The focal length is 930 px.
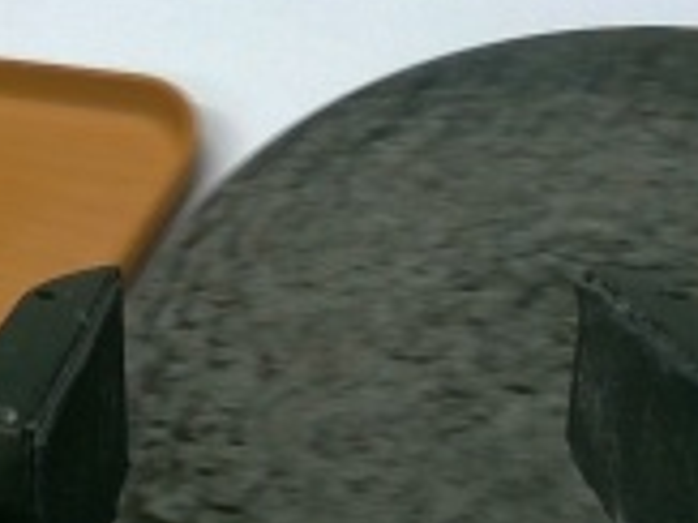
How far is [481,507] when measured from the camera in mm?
181

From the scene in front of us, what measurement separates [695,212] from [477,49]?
0.224ft

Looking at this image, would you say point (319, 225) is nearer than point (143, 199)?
Yes

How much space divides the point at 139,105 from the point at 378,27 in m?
0.079

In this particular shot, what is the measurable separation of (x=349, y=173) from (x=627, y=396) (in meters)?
0.147

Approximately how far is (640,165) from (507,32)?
0.252 feet

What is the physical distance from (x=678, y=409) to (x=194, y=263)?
0.152m

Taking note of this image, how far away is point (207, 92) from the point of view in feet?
0.963

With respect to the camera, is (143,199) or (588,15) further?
(588,15)

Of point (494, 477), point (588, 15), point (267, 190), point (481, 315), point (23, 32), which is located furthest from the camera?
point (23, 32)

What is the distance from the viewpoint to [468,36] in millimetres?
286

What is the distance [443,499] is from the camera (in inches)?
7.18

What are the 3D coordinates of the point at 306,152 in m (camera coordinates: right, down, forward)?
(-0.011, -0.028, 0.236)

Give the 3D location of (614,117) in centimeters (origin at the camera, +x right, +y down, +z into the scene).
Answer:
(6.4, -3.5, 23.3)

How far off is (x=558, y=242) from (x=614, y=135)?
1.31 inches

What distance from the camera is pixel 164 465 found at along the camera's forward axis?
190mm

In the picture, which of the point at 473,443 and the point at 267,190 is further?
the point at 267,190

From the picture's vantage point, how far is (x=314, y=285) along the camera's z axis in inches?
8.49

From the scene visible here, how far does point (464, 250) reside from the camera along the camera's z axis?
0.723 ft

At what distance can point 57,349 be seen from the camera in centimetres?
8.1

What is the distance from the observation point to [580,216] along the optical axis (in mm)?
222

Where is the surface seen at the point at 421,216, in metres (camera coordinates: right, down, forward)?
(0.017, -0.011, 0.226)

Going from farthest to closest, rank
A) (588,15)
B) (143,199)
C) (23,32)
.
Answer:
(23,32) → (588,15) → (143,199)
